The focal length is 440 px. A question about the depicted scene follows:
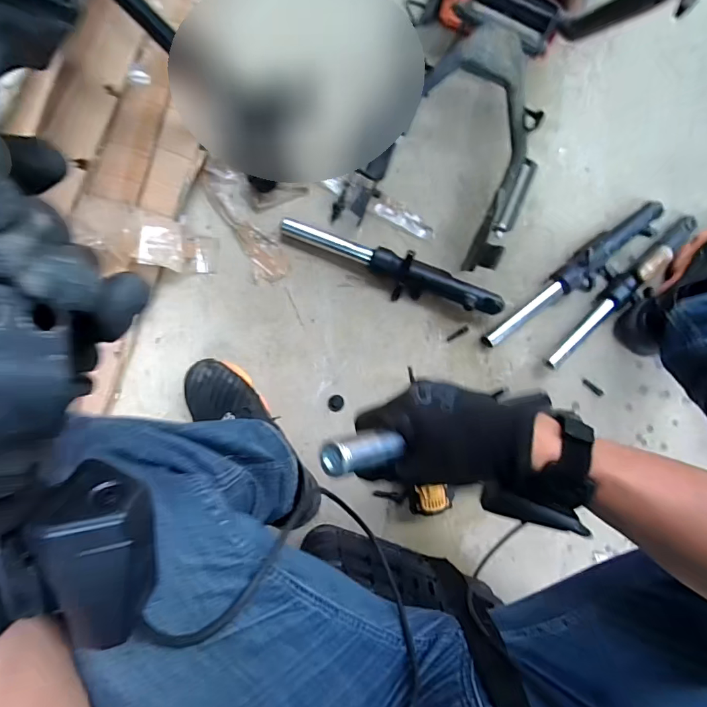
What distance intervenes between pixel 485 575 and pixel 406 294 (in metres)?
0.451

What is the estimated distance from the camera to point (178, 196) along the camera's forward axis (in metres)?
0.634

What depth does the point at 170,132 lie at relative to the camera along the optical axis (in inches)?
24.71

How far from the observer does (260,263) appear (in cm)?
67.3

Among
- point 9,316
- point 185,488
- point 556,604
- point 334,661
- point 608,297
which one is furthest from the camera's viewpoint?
point 608,297

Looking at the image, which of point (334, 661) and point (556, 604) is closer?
point (334, 661)

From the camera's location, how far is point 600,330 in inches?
28.09

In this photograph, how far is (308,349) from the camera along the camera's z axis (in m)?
0.674

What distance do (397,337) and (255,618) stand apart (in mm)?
481

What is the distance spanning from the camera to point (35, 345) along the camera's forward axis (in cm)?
12.5

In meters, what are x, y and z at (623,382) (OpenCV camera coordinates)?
(0.444, 0.048, 0.720)

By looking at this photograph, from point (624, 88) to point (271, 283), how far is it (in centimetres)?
69.2

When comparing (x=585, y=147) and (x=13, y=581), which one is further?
(x=585, y=147)

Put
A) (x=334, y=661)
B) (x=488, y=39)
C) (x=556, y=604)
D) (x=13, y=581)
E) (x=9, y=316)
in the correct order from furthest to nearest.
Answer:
(x=488, y=39) → (x=556, y=604) → (x=334, y=661) → (x=13, y=581) → (x=9, y=316)

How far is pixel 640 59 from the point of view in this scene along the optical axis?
0.751 metres

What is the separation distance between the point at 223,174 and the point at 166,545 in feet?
1.928

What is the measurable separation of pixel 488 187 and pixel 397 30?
0.976 feet

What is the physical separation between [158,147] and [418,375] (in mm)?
506

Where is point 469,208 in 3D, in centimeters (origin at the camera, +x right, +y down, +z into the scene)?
(19.0, -23.7, 71.8)

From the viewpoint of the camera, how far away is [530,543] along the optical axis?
26.89 inches

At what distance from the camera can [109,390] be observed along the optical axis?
0.618m

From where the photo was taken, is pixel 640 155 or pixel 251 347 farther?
pixel 640 155

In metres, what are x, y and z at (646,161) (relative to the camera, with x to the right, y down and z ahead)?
(0.514, -0.336, 0.768)
